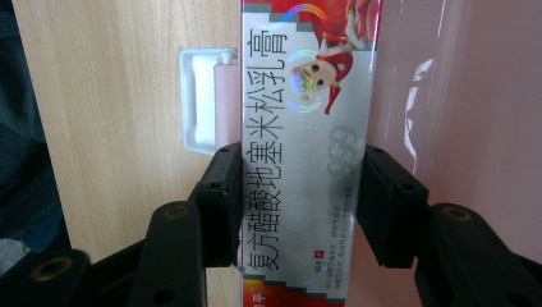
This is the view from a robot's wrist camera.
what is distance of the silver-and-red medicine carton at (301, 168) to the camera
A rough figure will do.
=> 9 cm
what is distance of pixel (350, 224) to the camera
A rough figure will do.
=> 9 cm
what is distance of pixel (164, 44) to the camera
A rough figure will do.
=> 22 cm
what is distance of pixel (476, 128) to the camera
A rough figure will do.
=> 23 cm
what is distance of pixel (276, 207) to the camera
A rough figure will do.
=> 9 cm
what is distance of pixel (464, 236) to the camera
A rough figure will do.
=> 6 cm
